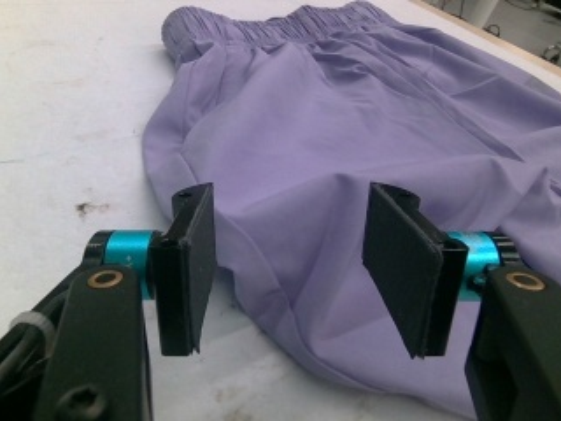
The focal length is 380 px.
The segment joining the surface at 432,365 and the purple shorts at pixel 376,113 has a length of 18 centimeters.
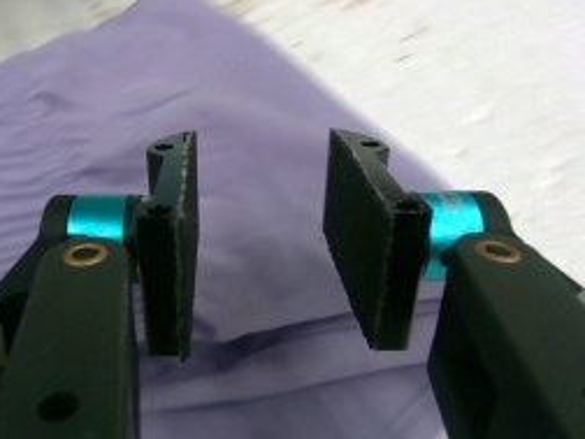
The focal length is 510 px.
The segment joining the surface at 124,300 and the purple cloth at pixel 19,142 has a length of 14 centimeters.
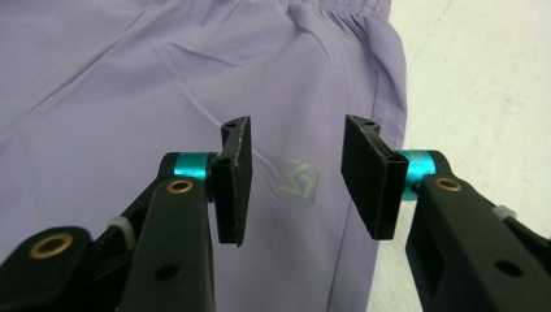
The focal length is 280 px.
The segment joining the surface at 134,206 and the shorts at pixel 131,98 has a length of 13 centimeters.
